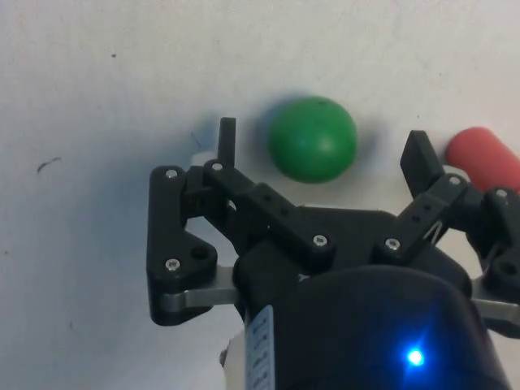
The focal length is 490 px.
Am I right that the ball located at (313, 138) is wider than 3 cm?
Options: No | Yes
Yes

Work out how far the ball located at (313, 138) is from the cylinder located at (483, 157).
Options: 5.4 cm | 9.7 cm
9.7 cm

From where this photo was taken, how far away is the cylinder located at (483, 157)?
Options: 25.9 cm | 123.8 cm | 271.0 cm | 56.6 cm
25.9 cm

